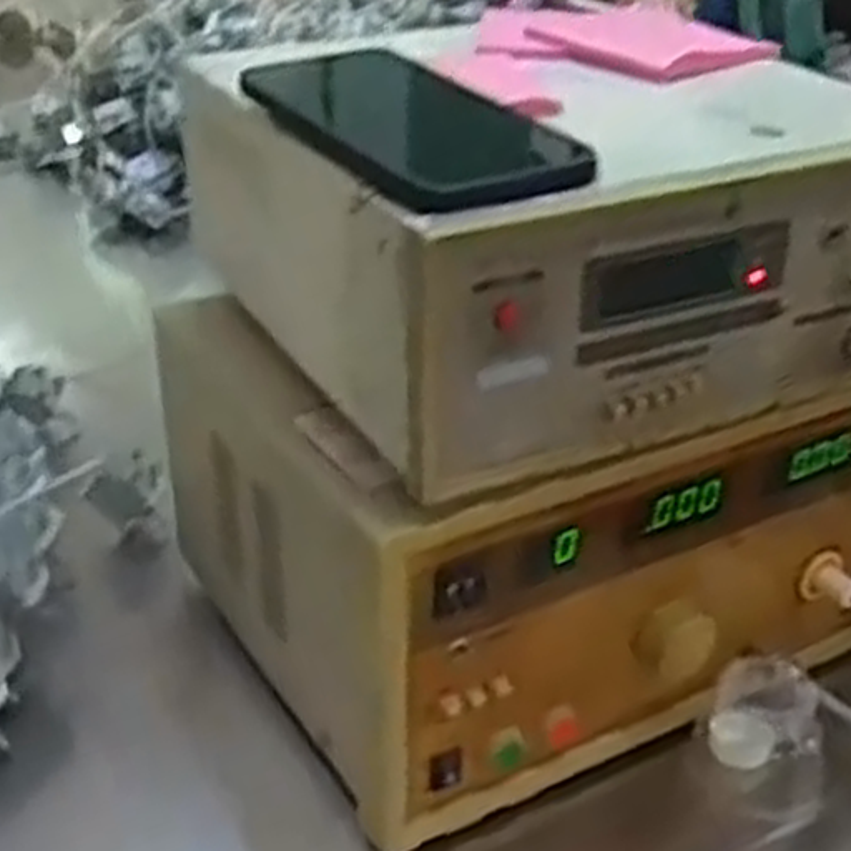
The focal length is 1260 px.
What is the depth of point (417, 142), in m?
0.495
